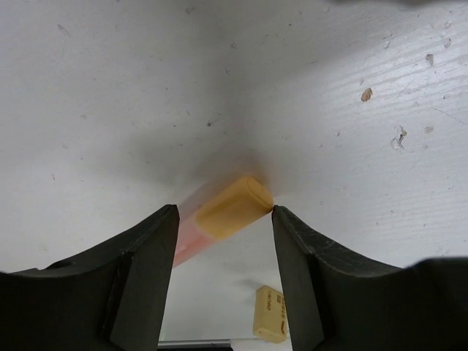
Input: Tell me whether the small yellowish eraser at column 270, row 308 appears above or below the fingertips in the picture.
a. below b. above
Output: a.
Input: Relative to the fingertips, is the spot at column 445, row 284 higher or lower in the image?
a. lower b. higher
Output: a.
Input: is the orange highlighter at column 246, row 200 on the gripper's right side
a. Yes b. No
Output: a.
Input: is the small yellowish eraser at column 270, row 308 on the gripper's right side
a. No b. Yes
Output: b.
